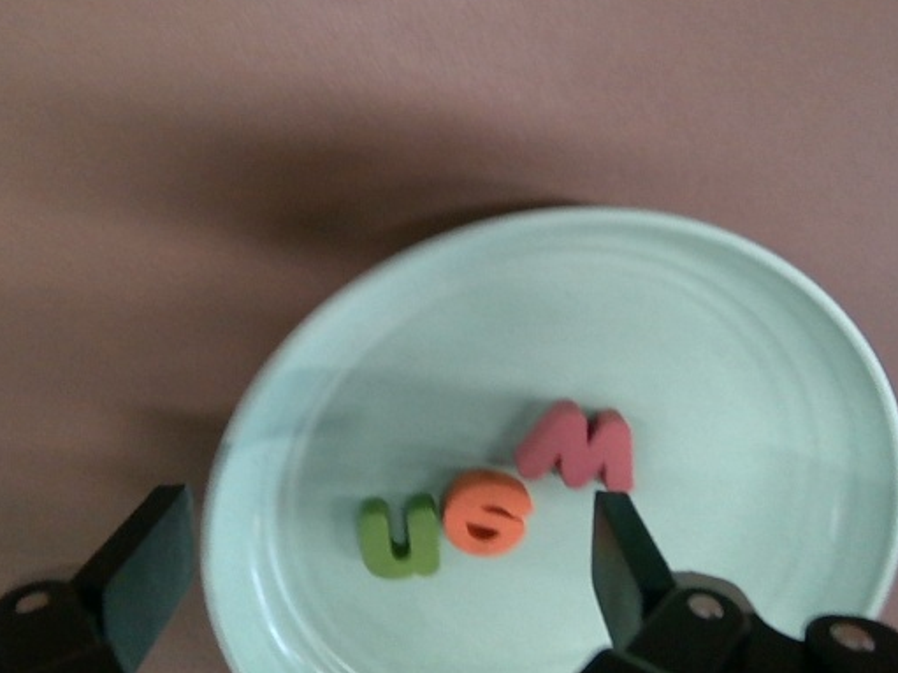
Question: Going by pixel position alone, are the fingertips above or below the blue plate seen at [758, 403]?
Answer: below

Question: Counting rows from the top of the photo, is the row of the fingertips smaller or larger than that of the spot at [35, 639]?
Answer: smaller

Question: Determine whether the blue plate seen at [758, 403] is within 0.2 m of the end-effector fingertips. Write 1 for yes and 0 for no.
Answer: 1

